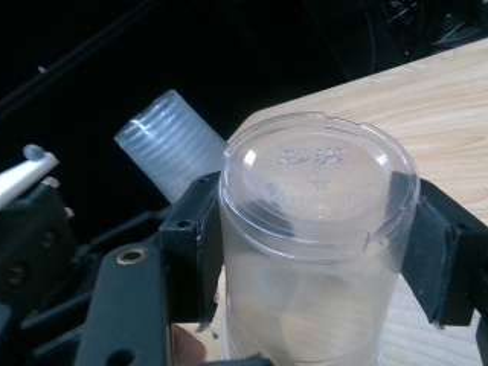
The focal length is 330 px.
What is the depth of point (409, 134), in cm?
34.8
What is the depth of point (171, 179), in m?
0.207
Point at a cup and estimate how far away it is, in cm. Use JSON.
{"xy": [319, 179], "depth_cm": 8.4}
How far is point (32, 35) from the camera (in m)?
1.033
